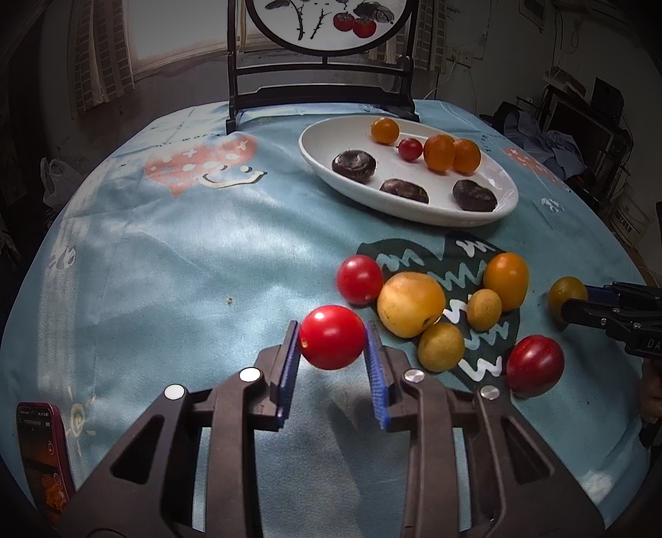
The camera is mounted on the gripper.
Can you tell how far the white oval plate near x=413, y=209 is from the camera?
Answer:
Roughly 175 mm
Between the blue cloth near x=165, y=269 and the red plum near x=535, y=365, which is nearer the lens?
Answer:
The red plum
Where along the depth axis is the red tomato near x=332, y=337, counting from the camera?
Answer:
Roughly 103 mm
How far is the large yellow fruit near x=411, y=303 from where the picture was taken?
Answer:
Roughly 127 mm
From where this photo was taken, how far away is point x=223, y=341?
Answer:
Roughly 133 mm
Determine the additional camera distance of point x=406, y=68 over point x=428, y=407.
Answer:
Roughly 322 mm
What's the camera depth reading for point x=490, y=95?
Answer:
Roughly 979 mm
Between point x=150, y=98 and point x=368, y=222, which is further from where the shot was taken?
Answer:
Point x=150, y=98
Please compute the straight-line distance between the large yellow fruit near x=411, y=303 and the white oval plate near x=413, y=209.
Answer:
Roughly 79 mm
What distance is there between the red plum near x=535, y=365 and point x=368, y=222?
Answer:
Roughly 160 mm
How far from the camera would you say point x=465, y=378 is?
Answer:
Roughly 124 mm
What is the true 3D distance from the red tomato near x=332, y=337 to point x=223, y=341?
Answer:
Roughly 71 mm
